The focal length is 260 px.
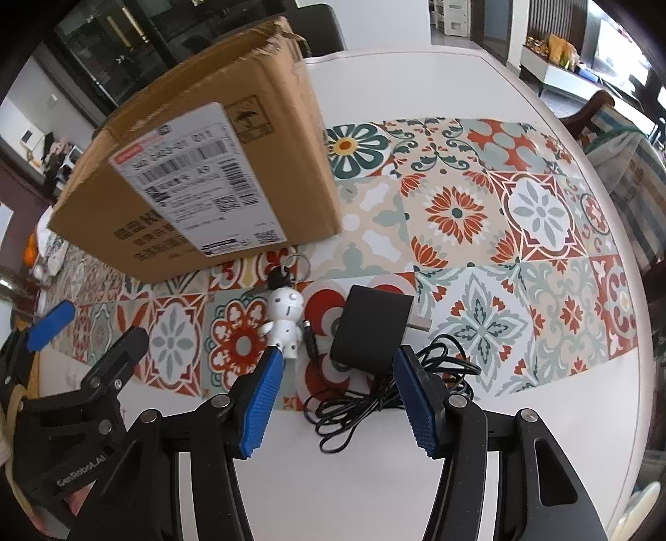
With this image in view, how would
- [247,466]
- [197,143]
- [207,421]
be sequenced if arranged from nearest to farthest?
1. [207,421]
2. [197,143]
3. [247,466]

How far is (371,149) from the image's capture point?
238 mm

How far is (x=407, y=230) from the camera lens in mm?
200

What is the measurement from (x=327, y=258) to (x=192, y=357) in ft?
0.506

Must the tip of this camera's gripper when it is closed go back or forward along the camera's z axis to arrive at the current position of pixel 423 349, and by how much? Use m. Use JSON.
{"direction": "forward", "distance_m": 0.028}

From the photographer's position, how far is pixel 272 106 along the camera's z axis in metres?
0.090

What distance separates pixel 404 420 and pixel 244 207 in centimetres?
17.8

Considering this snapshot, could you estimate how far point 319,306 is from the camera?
7.68 inches

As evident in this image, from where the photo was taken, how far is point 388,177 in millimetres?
221

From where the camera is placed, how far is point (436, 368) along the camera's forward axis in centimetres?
14.7

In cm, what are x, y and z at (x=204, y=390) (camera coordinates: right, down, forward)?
(-11.7, 9.2, 19.2)

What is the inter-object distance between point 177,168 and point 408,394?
0.155 m

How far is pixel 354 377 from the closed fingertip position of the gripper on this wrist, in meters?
0.052

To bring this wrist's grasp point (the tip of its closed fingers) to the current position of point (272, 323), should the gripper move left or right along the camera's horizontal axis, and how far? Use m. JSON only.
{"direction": "left", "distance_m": 0.046}

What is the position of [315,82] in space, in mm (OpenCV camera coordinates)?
(-35, -334, 320)

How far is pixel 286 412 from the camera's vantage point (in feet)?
0.569

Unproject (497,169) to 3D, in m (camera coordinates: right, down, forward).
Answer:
(0.161, -0.117, 0.201)

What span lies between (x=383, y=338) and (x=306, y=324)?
0.062 m

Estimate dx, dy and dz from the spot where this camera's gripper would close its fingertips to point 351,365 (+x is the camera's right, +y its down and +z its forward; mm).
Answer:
(8, 13, 25)

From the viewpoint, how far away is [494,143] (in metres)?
0.212

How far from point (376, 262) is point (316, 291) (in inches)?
2.05

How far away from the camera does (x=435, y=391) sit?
0.249 ft

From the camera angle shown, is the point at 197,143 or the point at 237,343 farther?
the point at 237,343

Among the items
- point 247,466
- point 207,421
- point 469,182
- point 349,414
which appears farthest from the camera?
point 469,182

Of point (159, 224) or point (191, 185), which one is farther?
point (159, 224)

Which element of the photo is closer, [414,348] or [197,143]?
[197,143]

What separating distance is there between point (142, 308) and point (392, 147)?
335 millimetres
